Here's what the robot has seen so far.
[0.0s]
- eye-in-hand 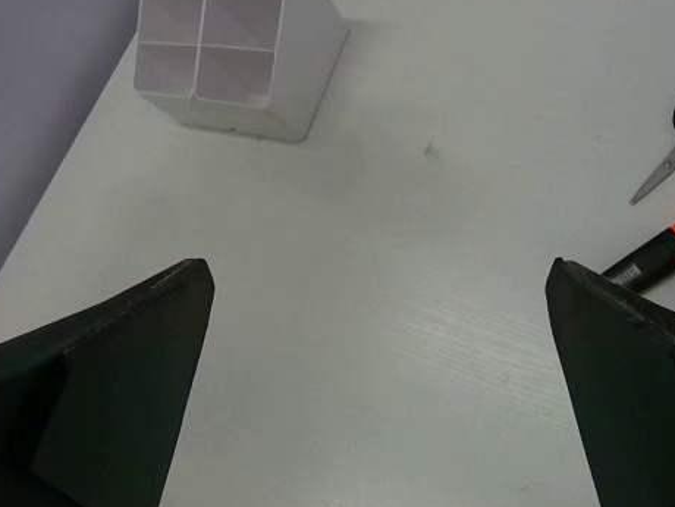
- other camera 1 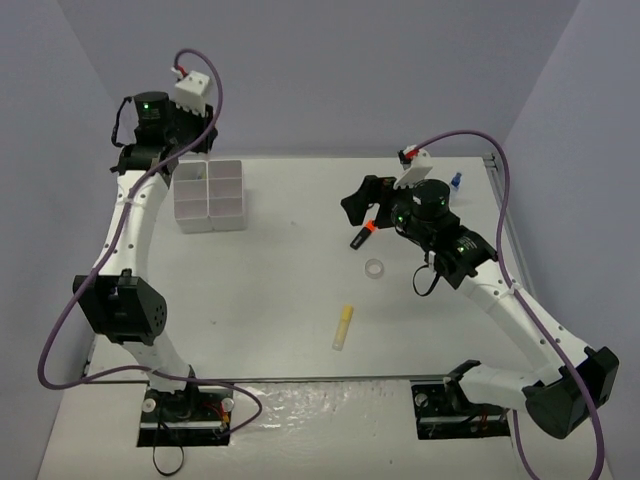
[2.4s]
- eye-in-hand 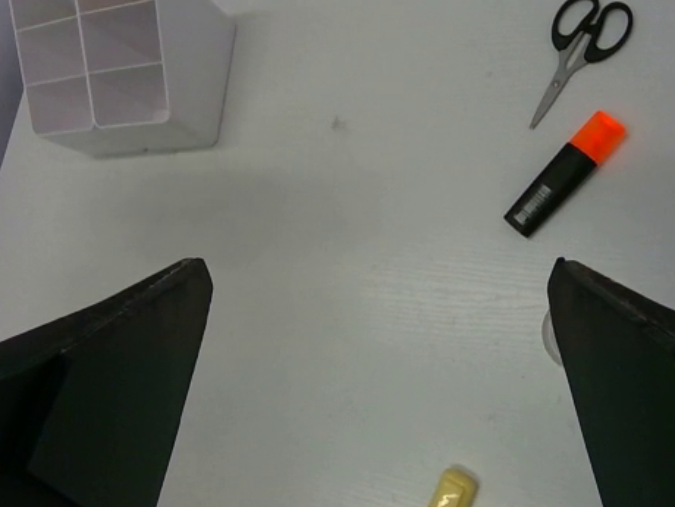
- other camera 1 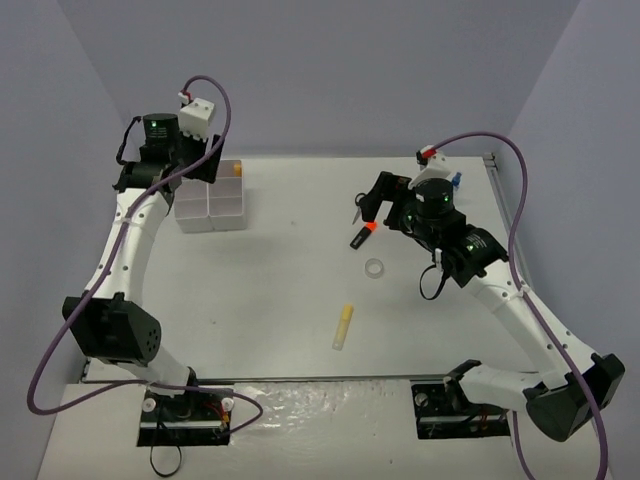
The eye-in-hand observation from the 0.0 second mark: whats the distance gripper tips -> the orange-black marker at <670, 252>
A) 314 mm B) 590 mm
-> A)
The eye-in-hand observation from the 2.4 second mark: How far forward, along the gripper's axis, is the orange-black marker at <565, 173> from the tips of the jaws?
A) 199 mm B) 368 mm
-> A)
